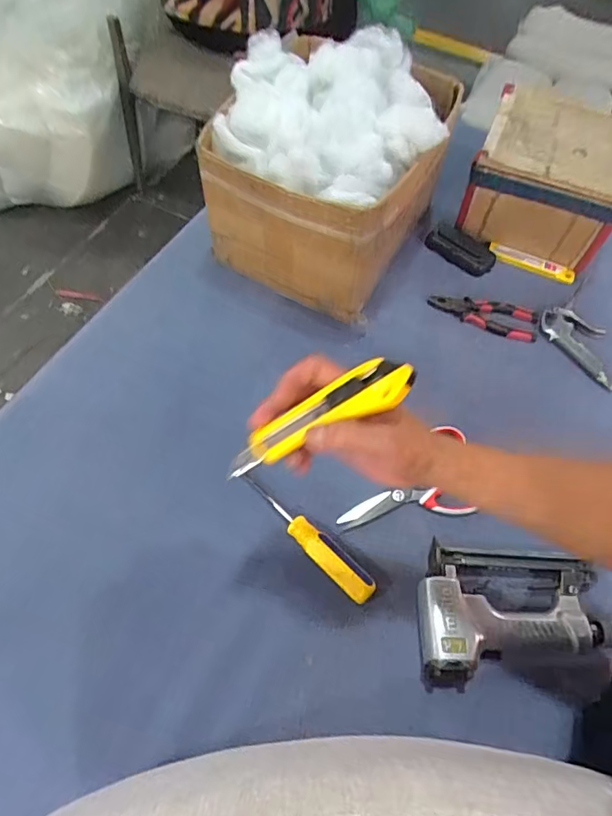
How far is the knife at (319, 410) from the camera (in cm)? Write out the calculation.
Edge pixels: (235, 459), (415, 376)
True size parallel to the image plane ≈ 14.7 cm
Size in pixels = √((415 − 235)² + (459 − 376)²) = 198 px
Focal length ≈ 520 px
Depth = focal length × true size / size in pixels = 520 × 14.7 / 198 = 38.6 cm
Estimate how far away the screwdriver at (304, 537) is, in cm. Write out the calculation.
Edge pixels: (245, 473), (371, 598)
True size parallel to the image plane ≈ 19.7 cm
Size in pixels = √((371 − 245)² + (598 − 473)²) = 177 px
Depth = focal length × true size / size in pixels = 520 × 19.7 / 177 = 57.9 cm
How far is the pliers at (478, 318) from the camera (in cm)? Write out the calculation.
Edge pixels: (427, 298), (535, 329)
True size parallel to the image plane ≈ 15.8 cm
Size in pixels = √((535 − 427)² + (329 − 298)²) = 112 px
Depth = focal length × true size / size in pixels = 520 × 15.8 / 112 = 73.4 cm
